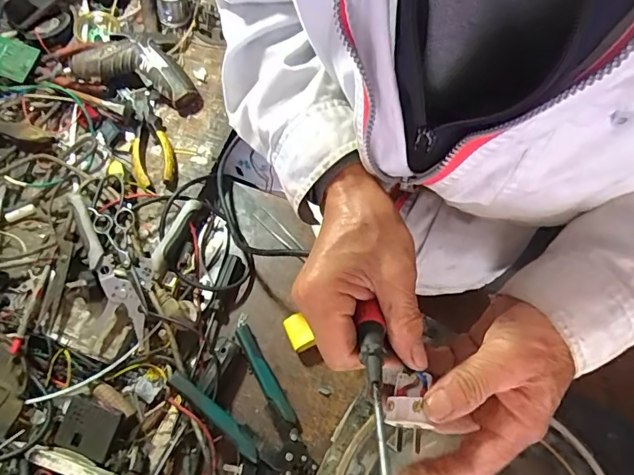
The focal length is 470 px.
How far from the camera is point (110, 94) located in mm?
664

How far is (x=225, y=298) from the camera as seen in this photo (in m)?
0.579

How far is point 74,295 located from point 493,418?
469mm

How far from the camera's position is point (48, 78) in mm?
668

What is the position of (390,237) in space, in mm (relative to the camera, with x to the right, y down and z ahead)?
(46, 0, 295)

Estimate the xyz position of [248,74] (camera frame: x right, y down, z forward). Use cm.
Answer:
(-6.0, -14.4, 41.0)

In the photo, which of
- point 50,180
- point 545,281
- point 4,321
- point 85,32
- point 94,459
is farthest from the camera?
point 85,32

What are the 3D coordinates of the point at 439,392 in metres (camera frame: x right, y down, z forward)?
(0.073, 0.093, 0.284)

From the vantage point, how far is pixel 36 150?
0.654 m

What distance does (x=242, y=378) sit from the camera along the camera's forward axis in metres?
0.545

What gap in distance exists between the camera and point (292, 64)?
35.4 cm

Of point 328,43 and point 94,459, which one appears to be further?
point 94,459

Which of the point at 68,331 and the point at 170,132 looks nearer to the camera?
the point at 68,331

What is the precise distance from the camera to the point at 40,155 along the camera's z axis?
2.069ft

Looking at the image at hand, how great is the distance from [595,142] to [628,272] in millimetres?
96

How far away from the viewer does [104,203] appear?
0.601 metres

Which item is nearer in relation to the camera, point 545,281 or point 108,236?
point 545,281

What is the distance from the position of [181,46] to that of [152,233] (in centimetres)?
31.6

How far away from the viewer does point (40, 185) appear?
2.084 feet

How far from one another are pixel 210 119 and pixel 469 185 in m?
0.477

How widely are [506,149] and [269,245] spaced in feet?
1.345

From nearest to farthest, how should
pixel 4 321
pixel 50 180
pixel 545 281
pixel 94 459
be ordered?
1. pixel 545 281
2. pixel 94 459
3. pixel 4 321
4. pixel 50 180

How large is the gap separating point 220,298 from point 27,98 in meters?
0.414
